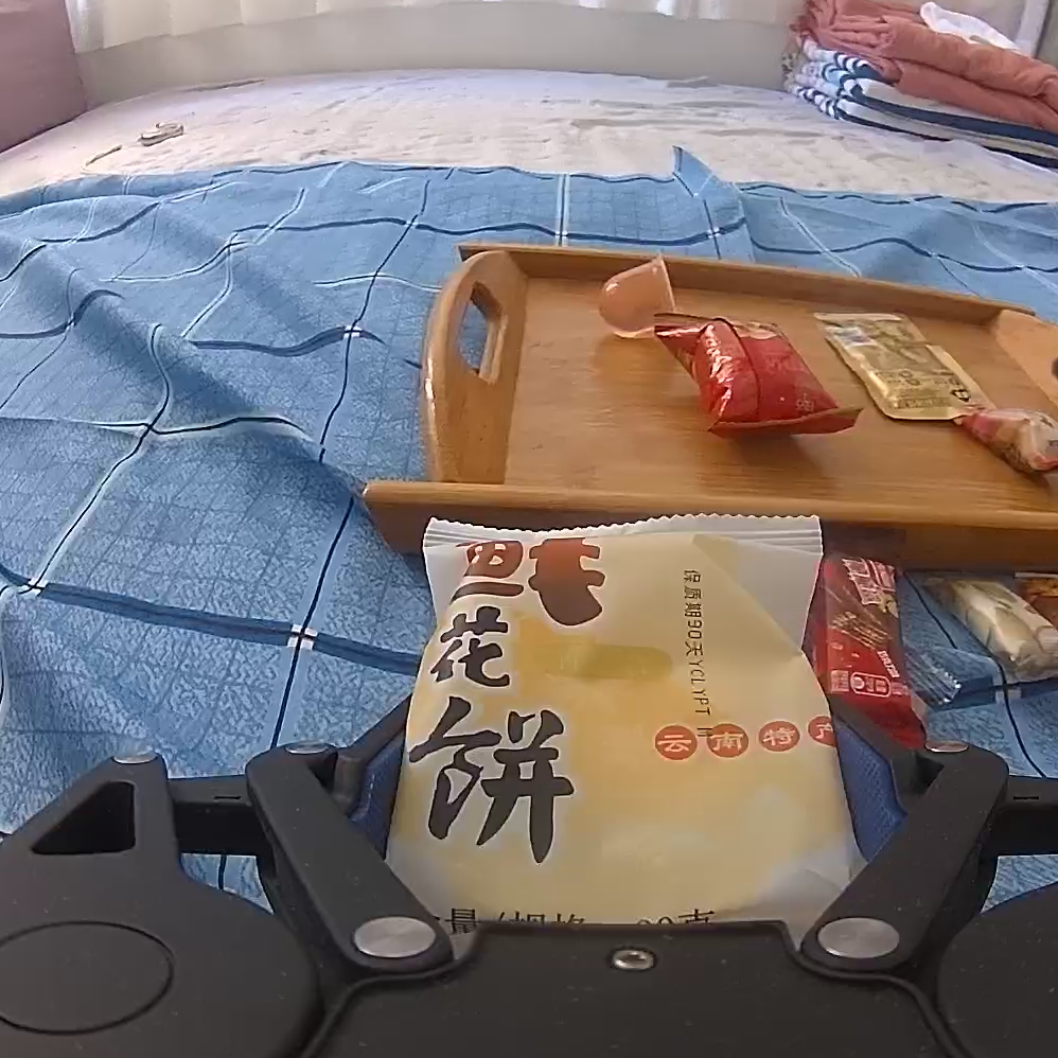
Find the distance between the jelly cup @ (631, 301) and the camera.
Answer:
about 37.2 centimeters
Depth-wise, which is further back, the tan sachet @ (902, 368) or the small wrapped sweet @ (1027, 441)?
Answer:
the tan sachet
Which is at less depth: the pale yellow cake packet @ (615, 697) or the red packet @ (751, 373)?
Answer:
the pale yellow cake packet
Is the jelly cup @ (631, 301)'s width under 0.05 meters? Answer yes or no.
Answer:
yes
